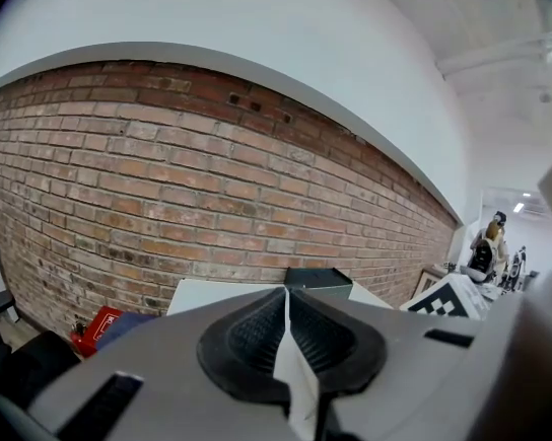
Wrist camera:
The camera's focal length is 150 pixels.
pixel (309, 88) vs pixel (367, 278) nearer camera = pixel (309, 88)
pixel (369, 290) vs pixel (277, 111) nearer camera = pixel (277, 111)
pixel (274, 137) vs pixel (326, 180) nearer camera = pixel (274, 137)
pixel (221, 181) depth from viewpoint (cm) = 47.1
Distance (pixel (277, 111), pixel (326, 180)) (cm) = 32.7
